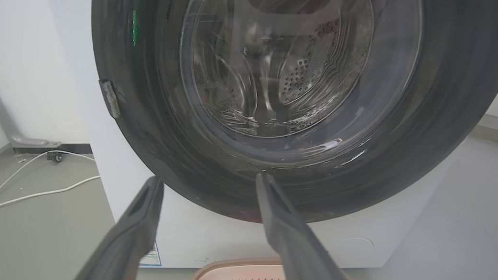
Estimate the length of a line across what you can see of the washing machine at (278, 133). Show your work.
Actual size ≈ 53.8 cm
Edges: (88, 133), (467, 133)
Size in the image = 467 - 88 = 379 px
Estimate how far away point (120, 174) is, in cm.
39.8
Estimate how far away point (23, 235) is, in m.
0.674
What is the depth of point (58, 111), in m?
0.952
